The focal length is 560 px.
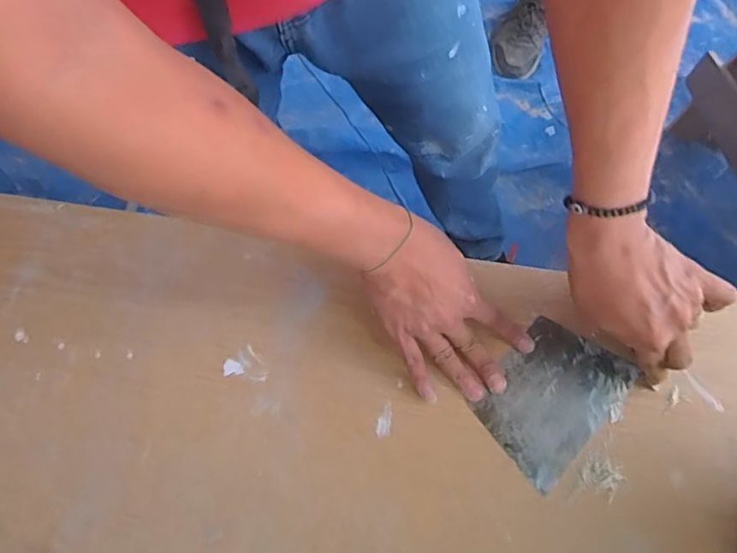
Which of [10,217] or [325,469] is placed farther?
[10,217]

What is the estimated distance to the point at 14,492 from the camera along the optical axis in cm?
49.5

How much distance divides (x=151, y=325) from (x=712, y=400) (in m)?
0.515

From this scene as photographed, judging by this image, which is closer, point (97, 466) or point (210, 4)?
point (210, 4)

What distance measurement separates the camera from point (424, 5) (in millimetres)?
537

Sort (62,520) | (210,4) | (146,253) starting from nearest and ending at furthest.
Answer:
(210,4) → (62,520) → (146,253)

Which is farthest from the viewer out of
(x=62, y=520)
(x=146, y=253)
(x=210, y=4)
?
(x=146, y=253)

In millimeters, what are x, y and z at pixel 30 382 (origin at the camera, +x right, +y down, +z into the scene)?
(-319, 100, 533)

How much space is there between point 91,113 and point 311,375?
323 millimetres

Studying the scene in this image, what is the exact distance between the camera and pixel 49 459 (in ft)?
1.664

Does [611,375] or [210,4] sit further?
[611,375]

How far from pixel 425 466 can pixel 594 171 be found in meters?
0.277

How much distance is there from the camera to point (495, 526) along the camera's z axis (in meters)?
0.461

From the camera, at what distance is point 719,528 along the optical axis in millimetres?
454

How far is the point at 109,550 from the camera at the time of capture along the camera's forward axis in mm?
470

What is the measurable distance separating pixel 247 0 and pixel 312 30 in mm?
82

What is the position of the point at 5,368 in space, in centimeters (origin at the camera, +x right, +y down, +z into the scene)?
(-34.6, 8.8, 53.9)

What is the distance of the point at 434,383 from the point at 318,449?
0.117m

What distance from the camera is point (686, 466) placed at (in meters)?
0.475

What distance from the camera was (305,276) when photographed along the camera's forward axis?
0.563 metres

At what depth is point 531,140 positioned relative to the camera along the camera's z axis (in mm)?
1333

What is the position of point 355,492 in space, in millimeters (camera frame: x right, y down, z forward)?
(-11, 182, 476)

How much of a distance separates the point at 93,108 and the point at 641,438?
479mm
